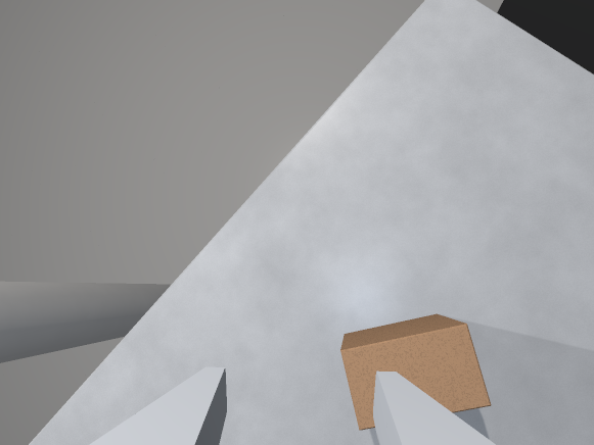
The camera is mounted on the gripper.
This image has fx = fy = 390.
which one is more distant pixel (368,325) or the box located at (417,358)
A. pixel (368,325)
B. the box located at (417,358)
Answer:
A. pixel (368,325)
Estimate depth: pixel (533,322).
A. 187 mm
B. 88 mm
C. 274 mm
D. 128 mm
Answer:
C. 274 mm
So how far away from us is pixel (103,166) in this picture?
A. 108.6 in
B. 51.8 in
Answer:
B. 51.8 in
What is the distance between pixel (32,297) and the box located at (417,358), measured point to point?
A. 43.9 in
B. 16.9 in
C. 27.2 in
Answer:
B. 16.9 in
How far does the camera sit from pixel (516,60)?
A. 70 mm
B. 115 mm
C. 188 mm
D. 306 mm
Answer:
D. 306 mm
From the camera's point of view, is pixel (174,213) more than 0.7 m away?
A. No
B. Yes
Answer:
B. Yes
